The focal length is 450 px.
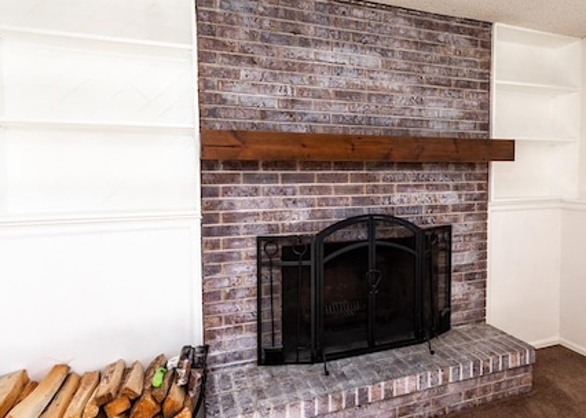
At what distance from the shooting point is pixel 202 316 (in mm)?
2473

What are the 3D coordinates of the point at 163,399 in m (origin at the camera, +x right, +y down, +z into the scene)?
(-0.57, 0.84, 1.95)

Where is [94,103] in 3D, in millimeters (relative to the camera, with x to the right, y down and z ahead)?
(-999, -524, 2407)

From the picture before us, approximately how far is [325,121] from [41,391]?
1965 mm

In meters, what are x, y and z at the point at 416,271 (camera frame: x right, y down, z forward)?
(0.76, 0.39, 2.71)

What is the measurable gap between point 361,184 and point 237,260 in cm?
89

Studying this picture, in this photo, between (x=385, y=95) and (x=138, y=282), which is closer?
(x=138, y=282)

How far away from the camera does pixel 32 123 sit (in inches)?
85.3

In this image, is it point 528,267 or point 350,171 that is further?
point 528,267

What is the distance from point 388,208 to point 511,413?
141 centimetres

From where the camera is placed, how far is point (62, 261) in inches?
90.2

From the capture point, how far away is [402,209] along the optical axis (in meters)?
2.86

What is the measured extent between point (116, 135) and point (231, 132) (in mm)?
623

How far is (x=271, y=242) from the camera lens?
2540 mm

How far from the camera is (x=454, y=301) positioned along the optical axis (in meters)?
3.03

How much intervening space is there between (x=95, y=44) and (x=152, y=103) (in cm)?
36

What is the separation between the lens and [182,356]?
225cm

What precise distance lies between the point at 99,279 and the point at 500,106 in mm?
2937

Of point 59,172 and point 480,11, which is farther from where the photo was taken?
point 480,11

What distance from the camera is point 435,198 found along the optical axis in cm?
296

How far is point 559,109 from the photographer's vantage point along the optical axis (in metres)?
3.48
